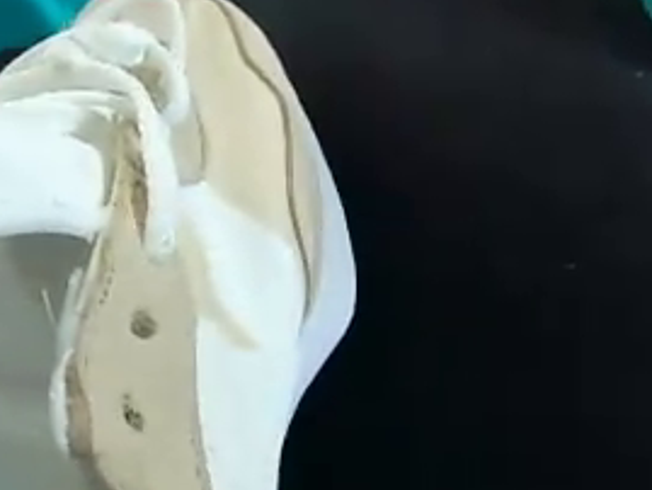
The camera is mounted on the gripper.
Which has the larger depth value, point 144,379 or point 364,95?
point 364,95

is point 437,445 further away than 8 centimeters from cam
yep

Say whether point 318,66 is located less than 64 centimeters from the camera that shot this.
yep

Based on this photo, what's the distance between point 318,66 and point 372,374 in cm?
16.5 centimeters

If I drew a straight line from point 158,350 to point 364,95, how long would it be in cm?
19.9 centimeters

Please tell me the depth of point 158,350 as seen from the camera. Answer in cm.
8.0 centimeters

